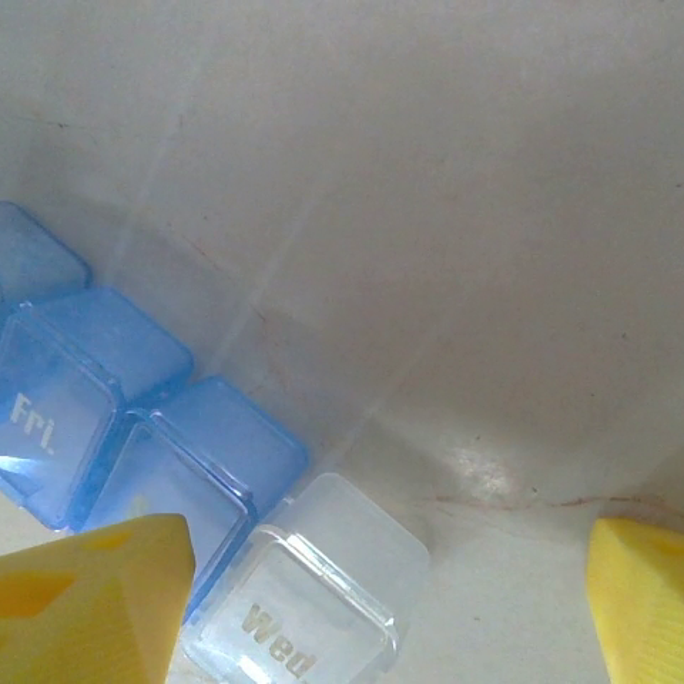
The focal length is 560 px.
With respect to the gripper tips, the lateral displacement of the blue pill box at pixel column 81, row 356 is 5 cm left.
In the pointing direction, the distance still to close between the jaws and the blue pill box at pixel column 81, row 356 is 1 cm.
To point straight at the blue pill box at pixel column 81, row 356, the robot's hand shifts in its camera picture up.
